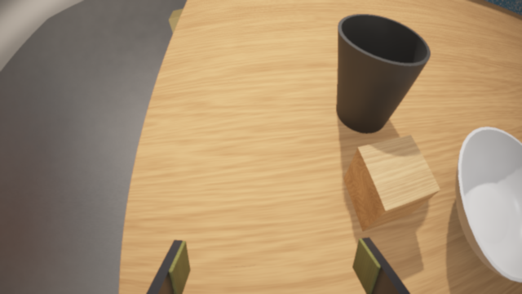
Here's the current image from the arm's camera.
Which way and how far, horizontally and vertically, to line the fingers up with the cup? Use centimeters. right: 7.6, up: 10.3
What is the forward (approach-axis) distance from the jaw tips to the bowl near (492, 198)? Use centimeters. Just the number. 4.0
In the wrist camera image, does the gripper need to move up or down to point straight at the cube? up
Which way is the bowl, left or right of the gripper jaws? right
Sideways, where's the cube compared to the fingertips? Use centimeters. right: 7.8
